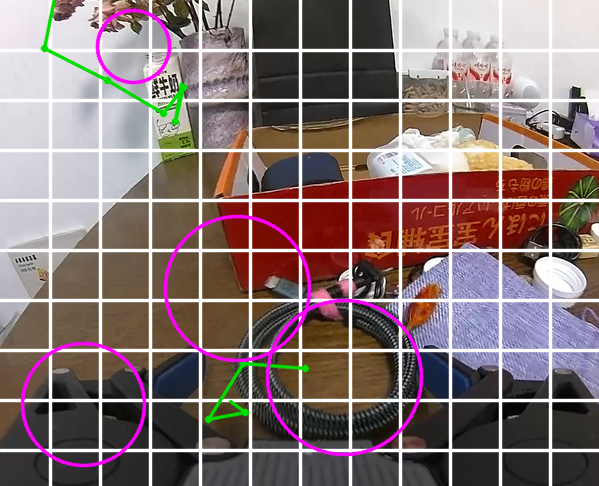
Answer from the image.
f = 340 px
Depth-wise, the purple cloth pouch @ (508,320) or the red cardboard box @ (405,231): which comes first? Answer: The purple cloth pouch is closest.
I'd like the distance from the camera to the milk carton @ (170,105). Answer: I'd say 594 millimetres.
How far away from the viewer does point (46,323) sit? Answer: That's 227 millimetres.
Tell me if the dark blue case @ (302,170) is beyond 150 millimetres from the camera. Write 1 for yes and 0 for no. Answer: 1
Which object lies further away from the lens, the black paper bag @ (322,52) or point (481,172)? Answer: That would be the black paper bag @ (322,52).
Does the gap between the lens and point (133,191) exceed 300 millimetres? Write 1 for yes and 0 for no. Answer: 1
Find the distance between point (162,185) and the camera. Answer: Looks like 497 millimetres.
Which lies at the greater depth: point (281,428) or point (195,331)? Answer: Point (195,331) is further away.
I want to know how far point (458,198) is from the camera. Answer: It's about 200 millimetres away.
